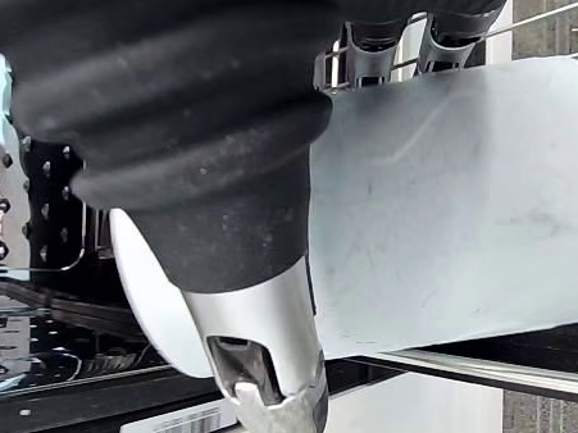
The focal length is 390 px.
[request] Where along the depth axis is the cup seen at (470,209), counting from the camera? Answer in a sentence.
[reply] The camera sees the cup seen at (470,209) at a depth of 0.091 m.
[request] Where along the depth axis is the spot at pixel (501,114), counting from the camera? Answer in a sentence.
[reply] The camera sees the spot at pixel (501,114) at a depth of 0.092 m.
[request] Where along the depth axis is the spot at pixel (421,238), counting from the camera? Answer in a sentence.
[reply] The camera sees the spot at pixel (421,238) at a depth of 0.091 m.
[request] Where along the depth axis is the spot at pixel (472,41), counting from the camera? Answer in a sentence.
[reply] The camera sees the spot at pixel (472,41) at a depth of 0.124 m.
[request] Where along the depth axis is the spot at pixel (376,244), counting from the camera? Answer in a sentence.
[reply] The camera sees the spot at pixel (376,244) at a depth of 0.091 m.
